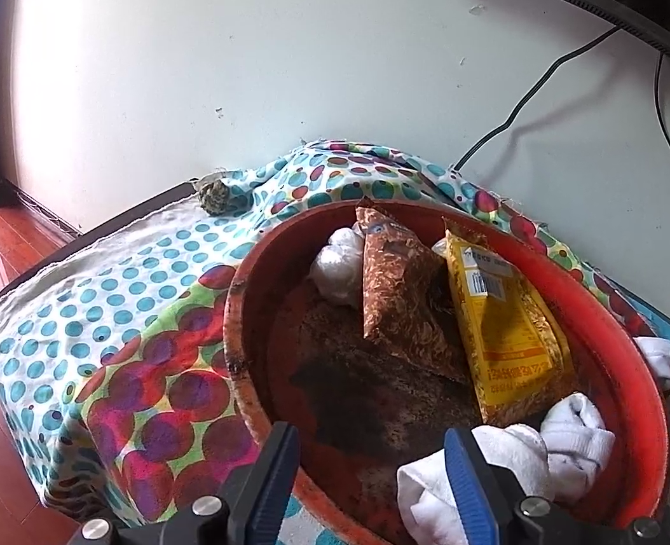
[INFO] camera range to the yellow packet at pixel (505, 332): 9.1 inches
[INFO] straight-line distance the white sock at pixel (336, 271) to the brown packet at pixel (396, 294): 2.5 inches
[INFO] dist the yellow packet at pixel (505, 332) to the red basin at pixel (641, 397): 5.8 inches
